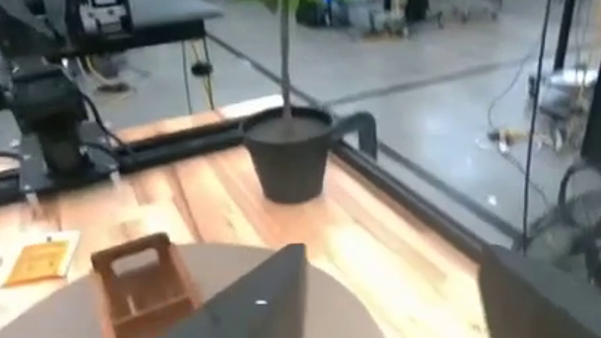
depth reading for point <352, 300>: 472mm.
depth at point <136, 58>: 4244mm.
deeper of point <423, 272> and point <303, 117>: Point <303, 117>.
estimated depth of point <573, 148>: 2518mm.
